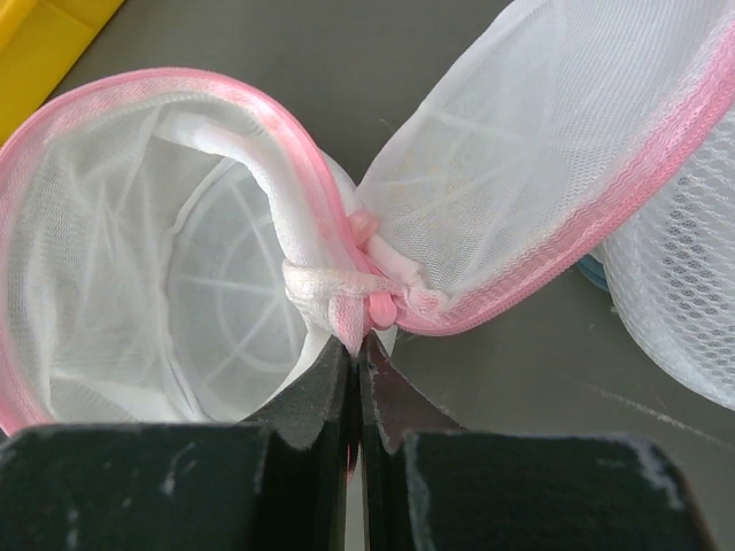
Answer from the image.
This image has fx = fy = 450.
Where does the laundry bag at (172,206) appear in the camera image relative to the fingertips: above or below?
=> Above.
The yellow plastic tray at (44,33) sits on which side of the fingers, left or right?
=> left
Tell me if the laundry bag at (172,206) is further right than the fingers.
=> No.
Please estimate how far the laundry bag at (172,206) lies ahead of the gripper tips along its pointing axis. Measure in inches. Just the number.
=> 3.4
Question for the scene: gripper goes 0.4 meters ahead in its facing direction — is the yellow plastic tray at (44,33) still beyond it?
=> No.
